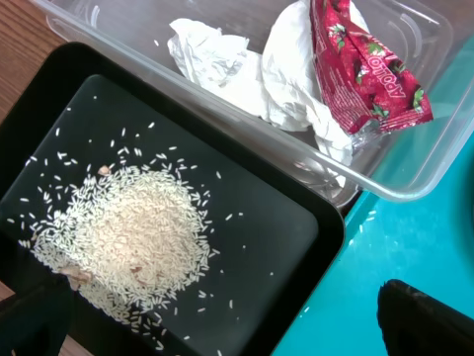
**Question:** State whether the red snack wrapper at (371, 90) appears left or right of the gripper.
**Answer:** For the red snack wrapper at (371, 90), it's right.

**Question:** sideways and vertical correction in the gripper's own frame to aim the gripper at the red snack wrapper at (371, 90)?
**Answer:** You'd move 3.7 inches right and 1.3 inches up.

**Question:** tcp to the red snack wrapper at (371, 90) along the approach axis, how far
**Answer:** 5.6 inches along the approach axis.

